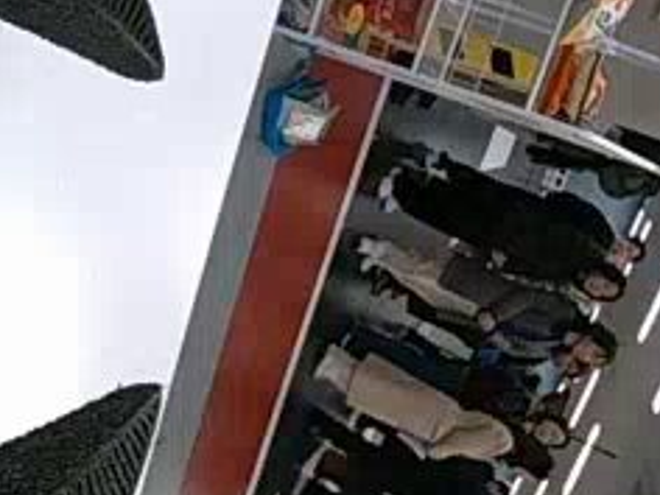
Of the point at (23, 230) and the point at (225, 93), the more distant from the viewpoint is the point at (225, 93).
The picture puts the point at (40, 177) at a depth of 375 millimeters.
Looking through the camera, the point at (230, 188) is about 2191 millimeters away.
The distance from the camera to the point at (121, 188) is 439 millimeters.
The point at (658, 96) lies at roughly 1808 millimeters from the camera.
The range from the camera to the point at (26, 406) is 448 millimeters.
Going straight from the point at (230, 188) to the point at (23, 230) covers 1828 millimeters.
